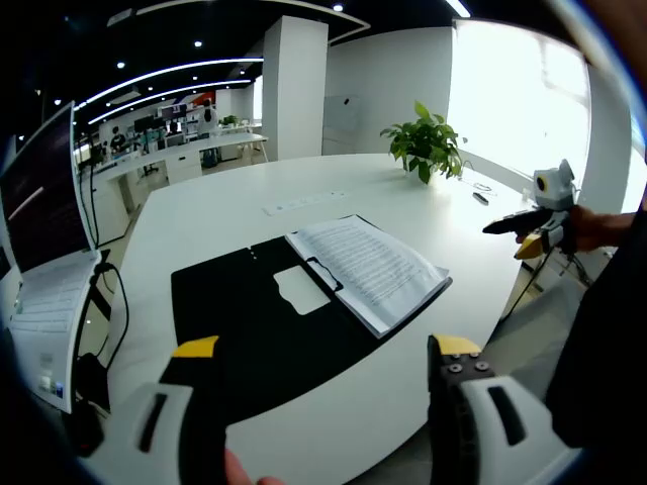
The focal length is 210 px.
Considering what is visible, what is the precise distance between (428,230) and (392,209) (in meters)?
0.14

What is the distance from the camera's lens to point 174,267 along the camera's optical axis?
0.37 meters

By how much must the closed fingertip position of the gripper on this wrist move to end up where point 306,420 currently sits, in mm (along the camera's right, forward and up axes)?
(-26, 65, -146)

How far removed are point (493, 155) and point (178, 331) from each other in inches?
108.01

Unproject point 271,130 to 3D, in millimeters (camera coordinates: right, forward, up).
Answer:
(-768, 2630, 1569)

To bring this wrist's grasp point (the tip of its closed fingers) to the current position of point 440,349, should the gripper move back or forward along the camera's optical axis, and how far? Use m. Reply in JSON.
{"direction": "back", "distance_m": 0.034}

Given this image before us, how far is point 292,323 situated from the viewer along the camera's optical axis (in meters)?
0.30

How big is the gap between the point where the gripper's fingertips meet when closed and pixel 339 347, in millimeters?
176

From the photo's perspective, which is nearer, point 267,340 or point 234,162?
point 267,340

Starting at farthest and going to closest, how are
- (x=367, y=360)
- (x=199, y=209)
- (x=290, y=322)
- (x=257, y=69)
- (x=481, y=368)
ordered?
(x=257, y=69), (x=199, y=209), (x=290, y=322), (x=367, y=360), (x=481, y=368)

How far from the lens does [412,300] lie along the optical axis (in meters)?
0.33

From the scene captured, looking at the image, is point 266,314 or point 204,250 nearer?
point 266,314

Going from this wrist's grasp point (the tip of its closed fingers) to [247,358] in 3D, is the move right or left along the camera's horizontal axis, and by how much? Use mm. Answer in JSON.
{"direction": "left", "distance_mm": 110}

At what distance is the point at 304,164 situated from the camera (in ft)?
3.50

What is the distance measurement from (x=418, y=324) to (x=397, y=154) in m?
0.88

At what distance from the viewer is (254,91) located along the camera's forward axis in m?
5.41

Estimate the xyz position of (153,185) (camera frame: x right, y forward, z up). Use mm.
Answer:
(-3500, 3140, 1159)

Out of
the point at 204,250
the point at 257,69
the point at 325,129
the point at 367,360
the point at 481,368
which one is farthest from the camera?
the point at 257,69

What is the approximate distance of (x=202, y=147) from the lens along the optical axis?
1883mm

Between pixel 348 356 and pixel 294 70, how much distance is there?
121.40 inches

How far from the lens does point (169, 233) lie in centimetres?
47.8

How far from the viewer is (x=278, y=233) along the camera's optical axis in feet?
1.62

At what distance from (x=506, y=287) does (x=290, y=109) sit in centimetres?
294.3

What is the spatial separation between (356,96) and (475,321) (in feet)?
11.20

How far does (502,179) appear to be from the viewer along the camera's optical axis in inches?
63.49

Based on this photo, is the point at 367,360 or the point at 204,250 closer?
the point at 367,360

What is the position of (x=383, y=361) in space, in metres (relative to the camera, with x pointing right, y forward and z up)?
(0.078, 0.250, -0.161)
